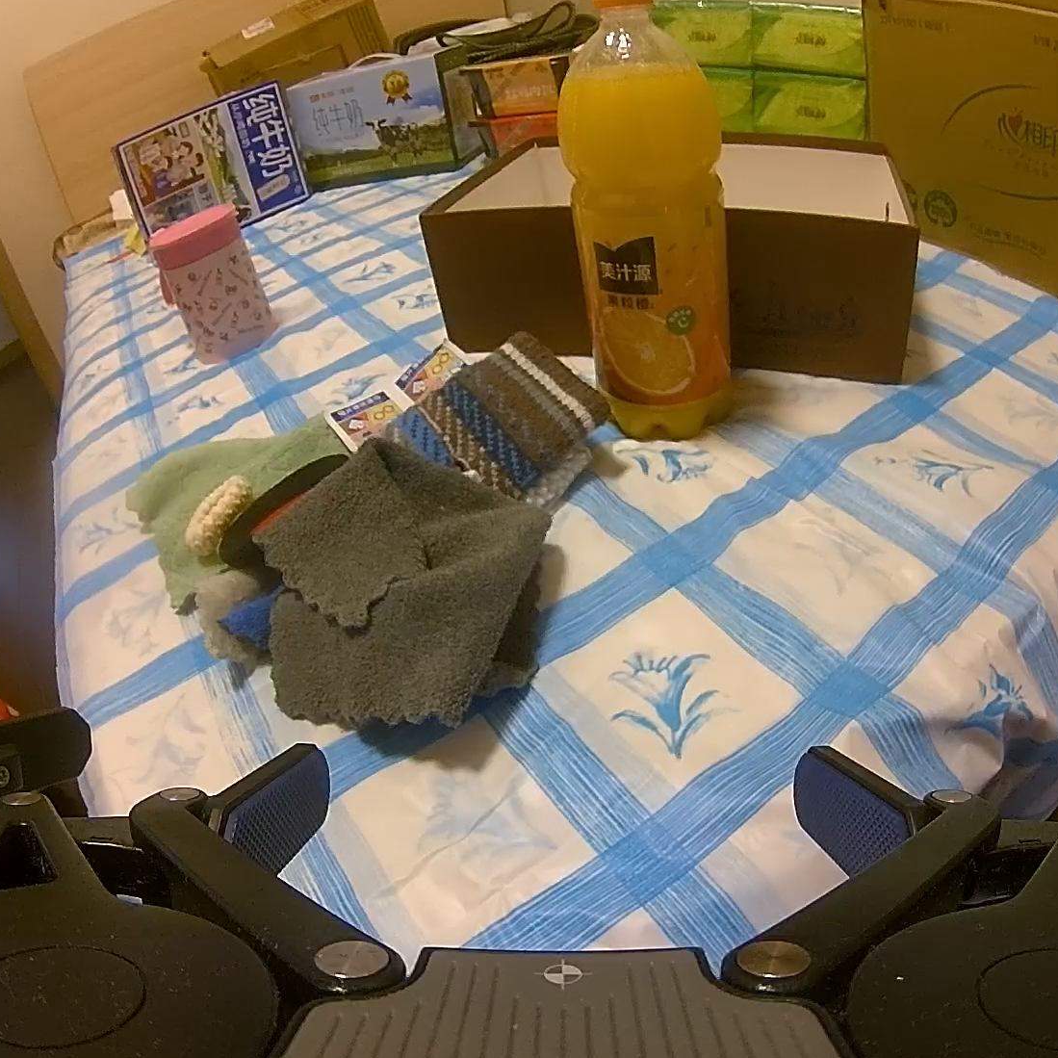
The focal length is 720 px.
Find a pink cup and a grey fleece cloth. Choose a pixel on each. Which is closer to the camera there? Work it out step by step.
Pink cup: at (202, 254), depth ~ 54.2 cm
Grey fleece cloth: at (405, 610), depth ~ 29.1 cm
Depths: 29.1 < 54.2
Closer: grey fleece cloth
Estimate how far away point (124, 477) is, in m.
0.50
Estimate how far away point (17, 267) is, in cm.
132.7
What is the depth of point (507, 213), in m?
0.44
